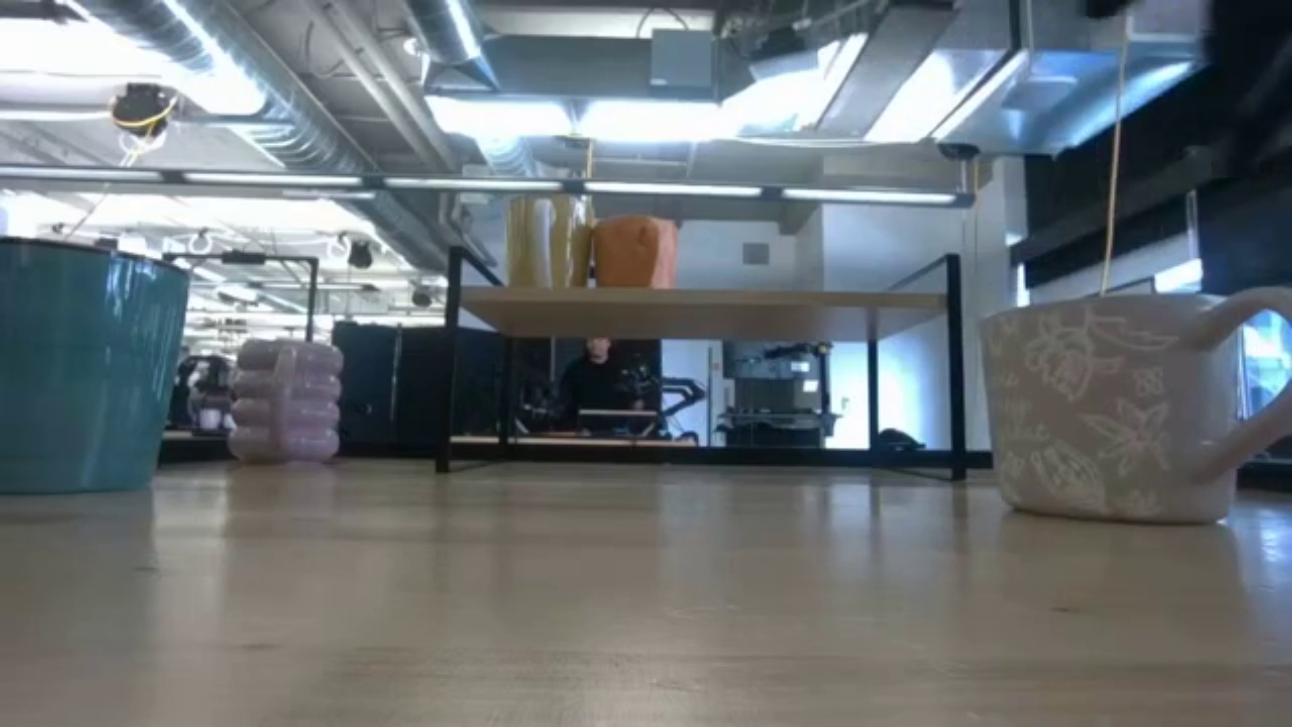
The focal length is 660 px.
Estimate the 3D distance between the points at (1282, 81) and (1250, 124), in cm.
2.0
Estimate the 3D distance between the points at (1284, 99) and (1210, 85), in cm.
4.7
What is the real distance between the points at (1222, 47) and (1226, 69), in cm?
0.9
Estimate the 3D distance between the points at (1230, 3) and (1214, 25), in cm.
0.8
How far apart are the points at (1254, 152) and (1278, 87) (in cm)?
3.0
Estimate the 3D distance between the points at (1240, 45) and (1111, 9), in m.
0.11
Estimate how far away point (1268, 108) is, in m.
0.26
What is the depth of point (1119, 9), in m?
0.32
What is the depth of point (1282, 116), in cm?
25.9
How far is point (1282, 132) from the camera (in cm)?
26.1
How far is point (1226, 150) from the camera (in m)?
0.27
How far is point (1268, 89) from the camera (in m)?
0.27
